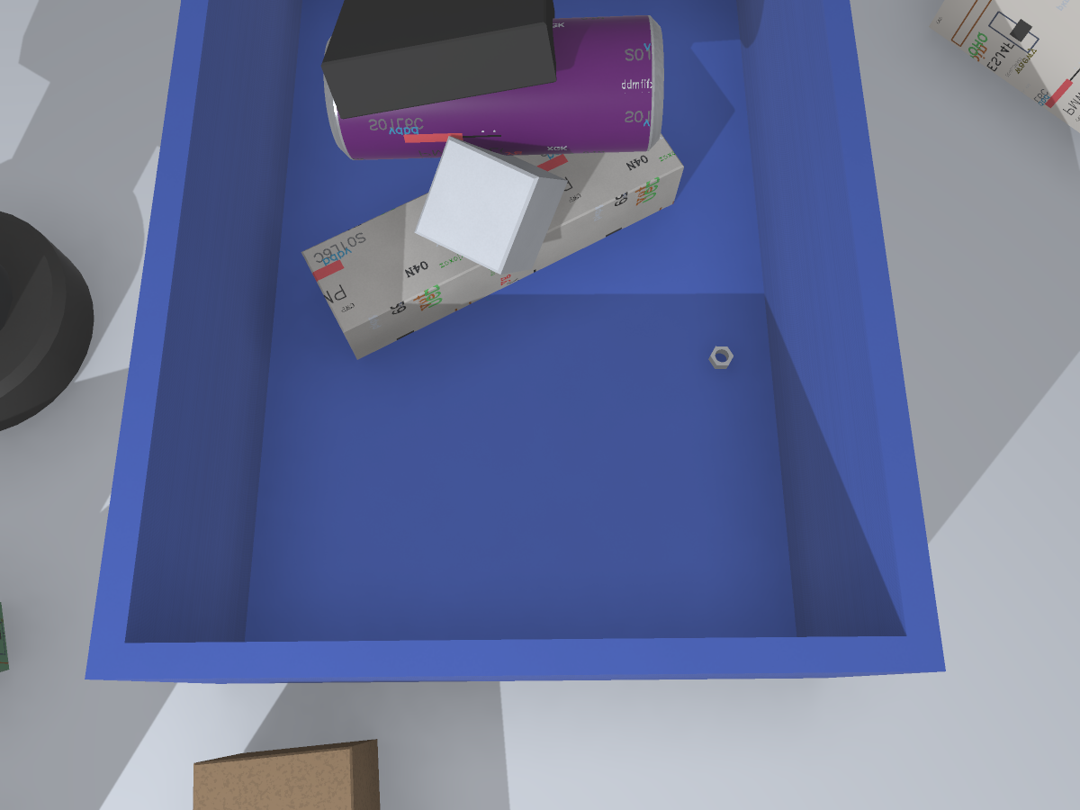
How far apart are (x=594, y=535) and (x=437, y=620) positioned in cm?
7.8

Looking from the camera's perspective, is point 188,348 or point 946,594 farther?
point 946,594

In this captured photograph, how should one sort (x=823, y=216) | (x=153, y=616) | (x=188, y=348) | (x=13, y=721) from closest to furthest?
(x=153, y=616)
(x=188, y=348)
(x=823, y=216)
(x=13, y=721)

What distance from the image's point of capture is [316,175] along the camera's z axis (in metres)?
0.455

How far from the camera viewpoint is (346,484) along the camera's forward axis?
1.332 ft

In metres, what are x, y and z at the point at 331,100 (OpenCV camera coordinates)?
(-0.082, -0.120, 0.351)

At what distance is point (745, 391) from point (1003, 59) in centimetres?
23.6

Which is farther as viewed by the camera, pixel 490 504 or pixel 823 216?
pixel 490 504

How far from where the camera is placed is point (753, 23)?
45.4 centimetres

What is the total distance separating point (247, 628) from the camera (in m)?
0.386

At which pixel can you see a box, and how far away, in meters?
(436, 51), 0.326 meters

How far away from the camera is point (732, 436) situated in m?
0.415

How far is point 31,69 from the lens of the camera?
477 mm

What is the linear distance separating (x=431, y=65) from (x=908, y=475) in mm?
222

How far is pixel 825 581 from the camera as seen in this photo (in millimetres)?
348

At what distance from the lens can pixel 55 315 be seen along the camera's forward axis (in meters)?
0.398

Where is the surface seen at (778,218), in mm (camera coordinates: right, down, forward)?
(110, -86, 412)

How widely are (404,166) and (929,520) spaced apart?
0.307 meters
